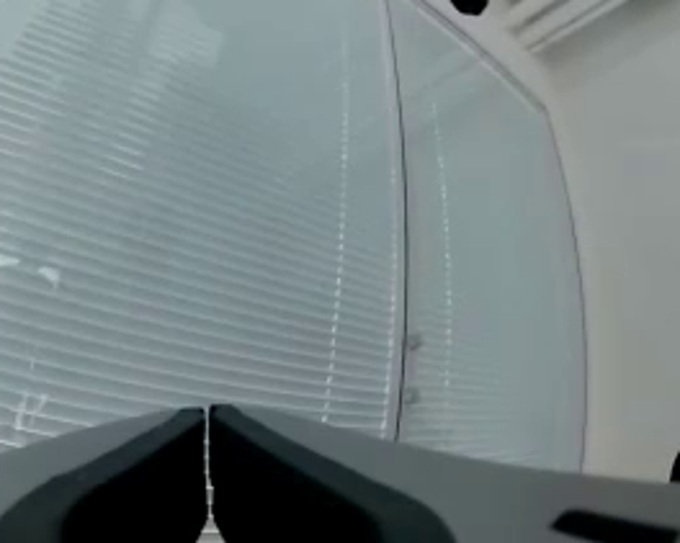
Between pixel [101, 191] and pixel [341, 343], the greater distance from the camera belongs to pixel [341, 343].
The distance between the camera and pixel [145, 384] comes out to 49.7cm.
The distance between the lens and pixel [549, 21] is 182.7cm.
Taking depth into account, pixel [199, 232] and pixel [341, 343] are 33.5cm apart.
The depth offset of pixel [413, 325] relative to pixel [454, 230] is -17.6cm.
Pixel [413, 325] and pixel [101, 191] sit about 68.0cm from each other.
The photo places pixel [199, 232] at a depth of 59.0cm.
